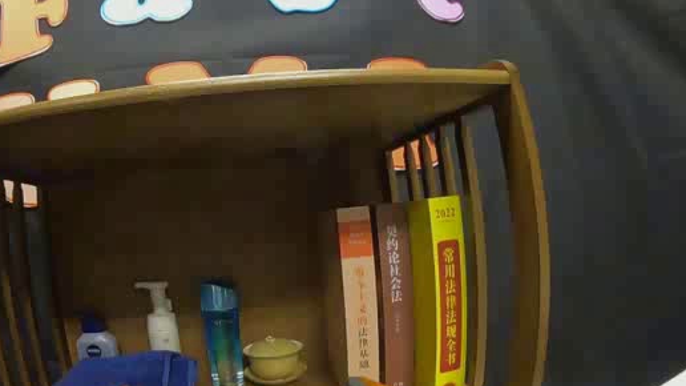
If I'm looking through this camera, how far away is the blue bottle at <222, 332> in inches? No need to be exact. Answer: 22 inches
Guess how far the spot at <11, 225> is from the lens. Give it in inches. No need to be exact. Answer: 18 inches
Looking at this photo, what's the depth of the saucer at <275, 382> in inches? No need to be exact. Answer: 22 inches
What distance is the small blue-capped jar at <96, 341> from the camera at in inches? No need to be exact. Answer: 21 inches
